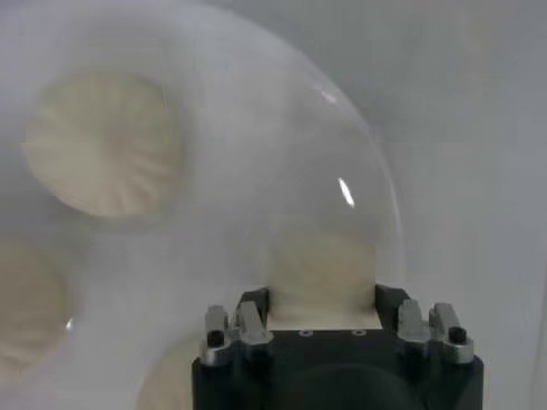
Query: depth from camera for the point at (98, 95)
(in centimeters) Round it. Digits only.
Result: 21
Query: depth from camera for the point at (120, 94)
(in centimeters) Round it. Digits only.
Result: 21
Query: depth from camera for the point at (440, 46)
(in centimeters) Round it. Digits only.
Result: 29
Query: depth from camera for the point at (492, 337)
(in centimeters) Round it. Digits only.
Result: 31
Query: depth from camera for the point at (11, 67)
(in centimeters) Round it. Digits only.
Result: 21
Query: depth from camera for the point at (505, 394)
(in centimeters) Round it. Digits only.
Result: 32
